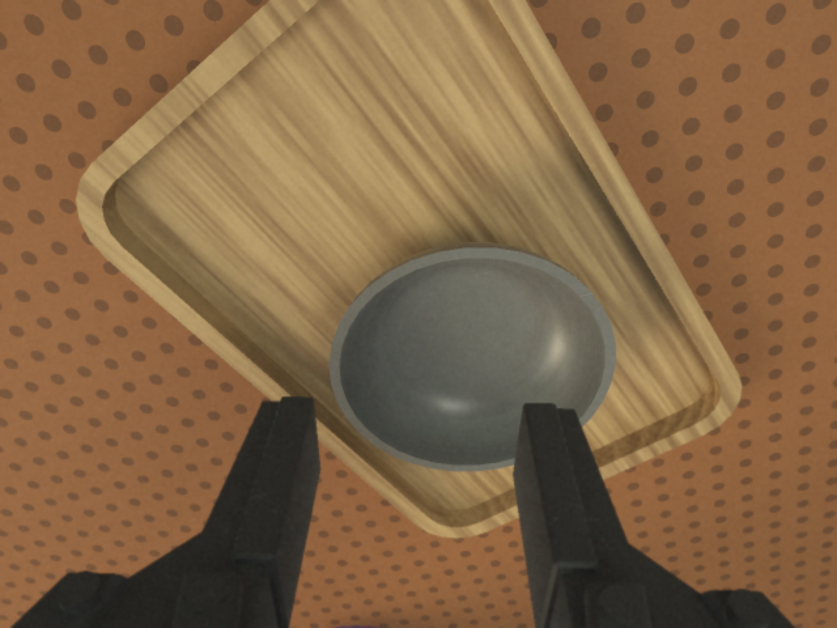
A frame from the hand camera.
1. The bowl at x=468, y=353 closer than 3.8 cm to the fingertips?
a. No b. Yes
a. No
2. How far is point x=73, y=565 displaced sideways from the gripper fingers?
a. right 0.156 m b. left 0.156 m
b. left 0.156 m
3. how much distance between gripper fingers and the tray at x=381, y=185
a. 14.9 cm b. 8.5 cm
b. 8.5 cm
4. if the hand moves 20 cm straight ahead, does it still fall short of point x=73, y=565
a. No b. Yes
a. No
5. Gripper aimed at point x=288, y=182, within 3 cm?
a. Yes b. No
b. No
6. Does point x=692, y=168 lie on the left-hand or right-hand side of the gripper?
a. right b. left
a. right
